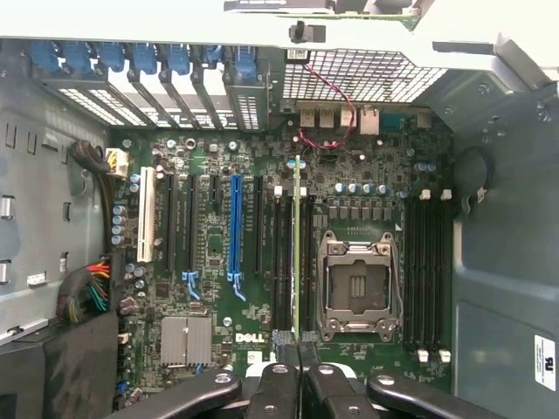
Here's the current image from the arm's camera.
Input: What's the as-the-crow-flies distance from the surface at <532, 303> to the surface at <241, 338>, in mm?
Output: In the real scene, the surface at <532, 303> and the surface at <241, 338> are separated by 231mm, point to point.
Input: From this vantage point, how far off is the surface at <532, 303>, in mm?
Output: Measured from the camera, the surface at <532, 303> is 229mm away.
Input: How far does the CPU socket at <358, 289> lie from the point of view of this shot, in mm?
Output: The CPU socket at <358, 289> appears at a camera distance of 321mm.
